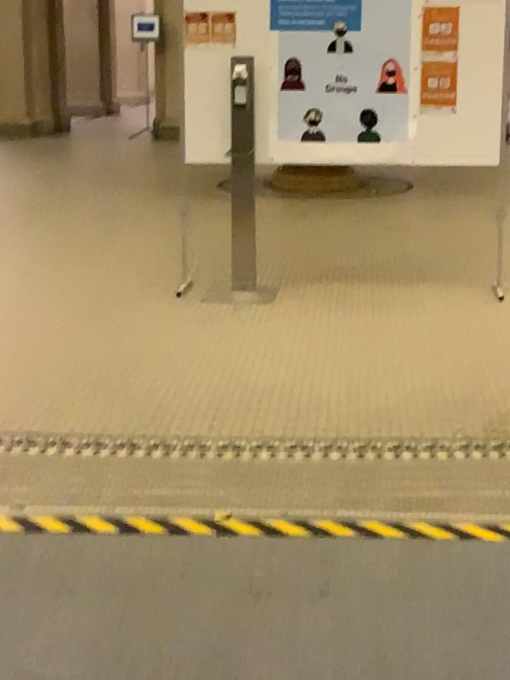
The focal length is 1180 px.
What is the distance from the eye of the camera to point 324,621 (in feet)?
10.00

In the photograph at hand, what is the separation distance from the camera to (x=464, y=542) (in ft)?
11.5

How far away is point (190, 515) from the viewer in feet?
12.2

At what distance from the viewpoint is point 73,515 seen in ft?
12.2

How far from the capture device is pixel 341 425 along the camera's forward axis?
14.8ft

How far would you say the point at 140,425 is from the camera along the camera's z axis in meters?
4.55

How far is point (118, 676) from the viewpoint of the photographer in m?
2.80

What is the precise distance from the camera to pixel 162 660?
2.87m
